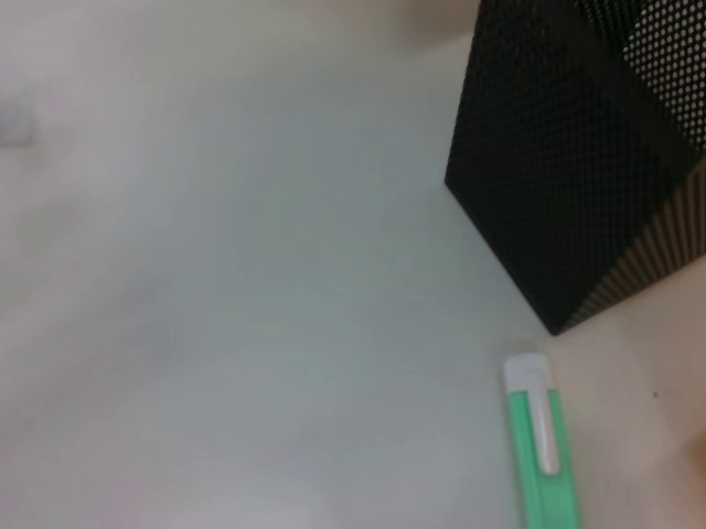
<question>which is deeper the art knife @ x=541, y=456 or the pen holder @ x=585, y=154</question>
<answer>That's the art knife.</answer>
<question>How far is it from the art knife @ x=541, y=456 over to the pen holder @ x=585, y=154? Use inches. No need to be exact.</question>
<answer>It comes to 4 inches.</answer>
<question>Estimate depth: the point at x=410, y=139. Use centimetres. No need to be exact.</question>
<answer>Close to 26 centimetres.</answer>
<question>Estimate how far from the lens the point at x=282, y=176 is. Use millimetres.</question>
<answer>I'd say 252 millimetres.</answer>
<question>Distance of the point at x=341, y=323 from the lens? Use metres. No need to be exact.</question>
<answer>Around 0.23 metres.</answer>
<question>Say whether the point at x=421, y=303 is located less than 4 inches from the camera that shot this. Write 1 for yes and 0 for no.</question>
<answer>0</answer>
